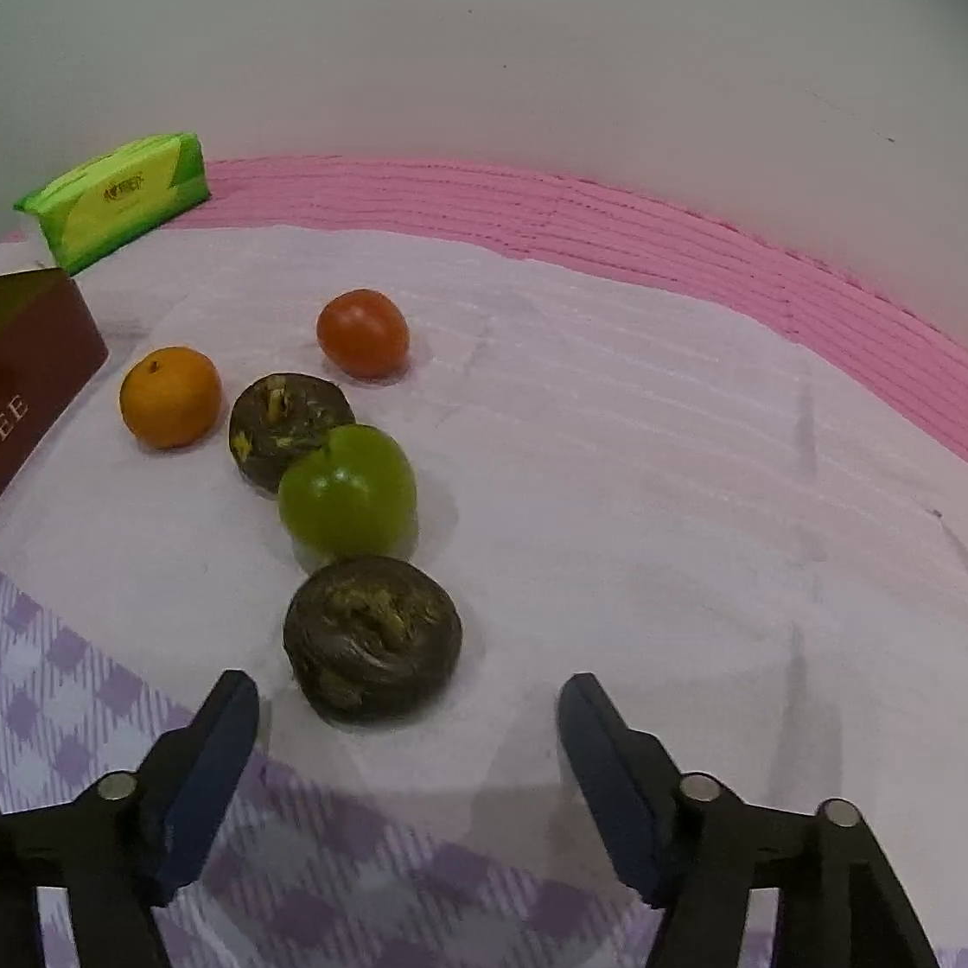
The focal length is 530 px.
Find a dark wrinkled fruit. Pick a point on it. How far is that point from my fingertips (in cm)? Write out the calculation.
Where the fingertips would meet: pixel (412, 686), depth ≈ 12.9 cm
Dark wrinkled fruit: pixel (372, 634), depth ≈ 11.2 cm
Forward = object depth − fingertip depth = 11.2 − 12.9 = -1.7 cm
Right of the fingertips ≈ -0.9 cm
Down from the fingertips ≈ -1.6 cm
Total distance = √(forward² + right² + down²) = √((-1.7)² + (-0.9)² + (-1.6)²) = 2.5 cm
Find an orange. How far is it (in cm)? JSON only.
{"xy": [171, 392], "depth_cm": 16.3}
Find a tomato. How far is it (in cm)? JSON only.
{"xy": [363, 334], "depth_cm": 17.7}
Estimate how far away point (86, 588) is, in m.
0.150
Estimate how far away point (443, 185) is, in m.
0.304
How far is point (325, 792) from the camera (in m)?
0.116
